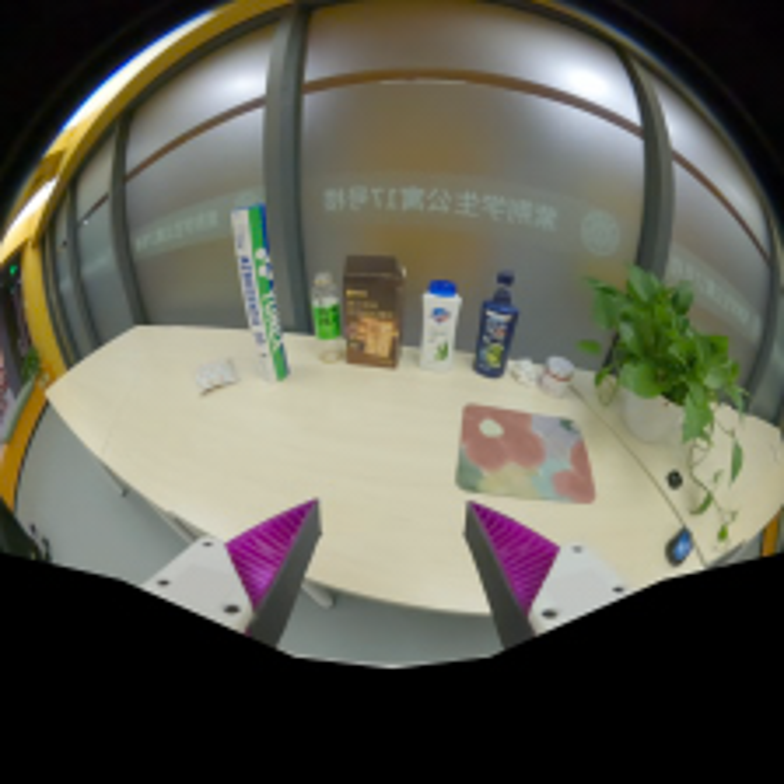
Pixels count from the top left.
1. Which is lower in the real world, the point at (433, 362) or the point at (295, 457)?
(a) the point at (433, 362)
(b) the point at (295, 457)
b
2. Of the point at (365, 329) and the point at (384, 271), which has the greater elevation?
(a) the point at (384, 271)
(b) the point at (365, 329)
a
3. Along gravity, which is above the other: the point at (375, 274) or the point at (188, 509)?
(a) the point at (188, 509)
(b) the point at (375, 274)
b
